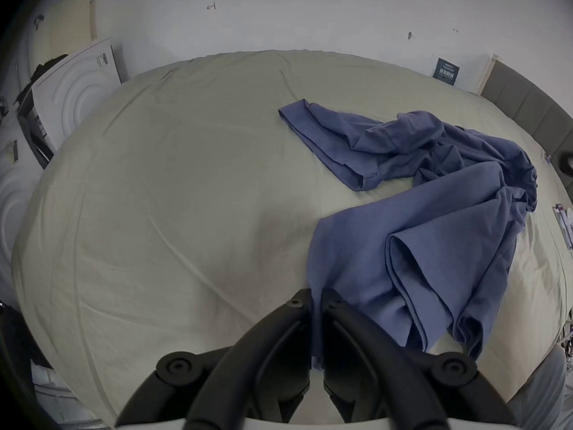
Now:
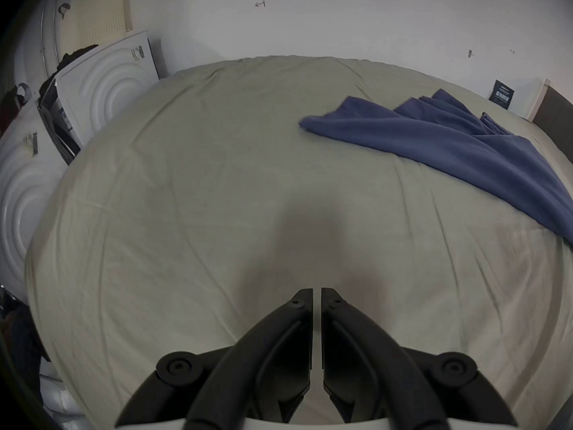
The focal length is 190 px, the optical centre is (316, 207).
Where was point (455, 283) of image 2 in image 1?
[318, 185]
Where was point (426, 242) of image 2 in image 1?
[294, 160]
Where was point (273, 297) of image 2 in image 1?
[181, 198]
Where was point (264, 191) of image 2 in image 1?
[187, 144]
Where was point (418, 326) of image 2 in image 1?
[277, 212]
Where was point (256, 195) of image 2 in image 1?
[182, 147]
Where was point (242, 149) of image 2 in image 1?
[179, 124]
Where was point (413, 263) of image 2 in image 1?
[278, 172]
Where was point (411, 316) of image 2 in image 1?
[272, 205]
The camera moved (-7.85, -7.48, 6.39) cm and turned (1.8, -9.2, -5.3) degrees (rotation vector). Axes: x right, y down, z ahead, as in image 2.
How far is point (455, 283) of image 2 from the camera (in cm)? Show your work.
Match in image 1: (318, 185)
Lens distortion: too large to triangulate
Depth by eye ≈ 11.9 cm
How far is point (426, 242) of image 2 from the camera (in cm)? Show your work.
Match in image 1: (294, 160)
Lens distortion: too large to triangulate
Depth by eye ≈ 14.0 cm
